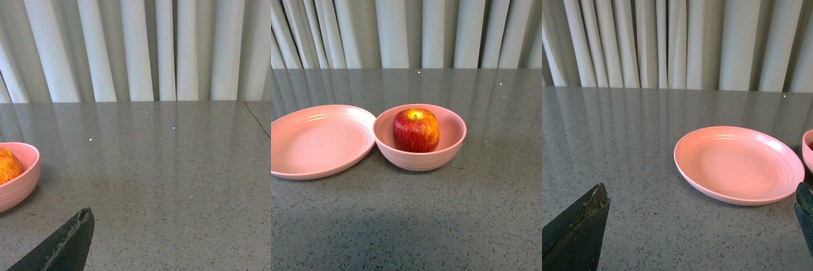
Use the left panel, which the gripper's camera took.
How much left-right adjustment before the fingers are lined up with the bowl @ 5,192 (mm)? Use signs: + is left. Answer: 206
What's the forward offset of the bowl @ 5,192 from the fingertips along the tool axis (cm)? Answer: 16.6
